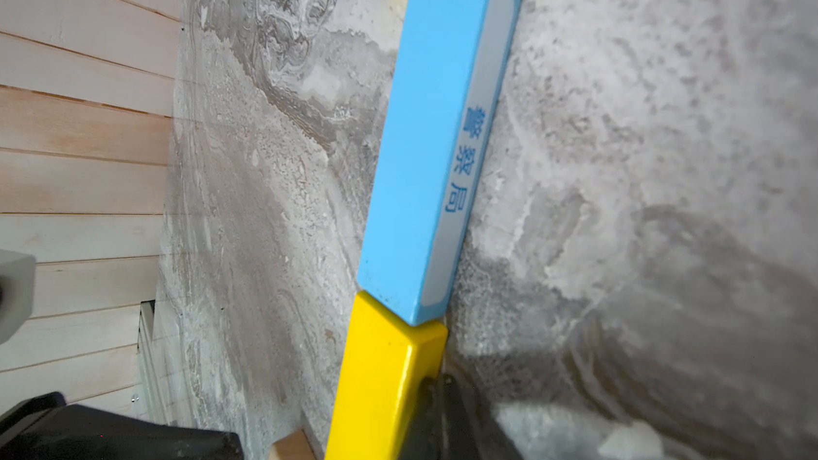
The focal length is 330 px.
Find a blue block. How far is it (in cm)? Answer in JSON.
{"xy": [463, 6], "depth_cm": 7.8}
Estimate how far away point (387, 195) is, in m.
0.095
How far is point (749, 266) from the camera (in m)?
0.056
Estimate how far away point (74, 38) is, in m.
0.354
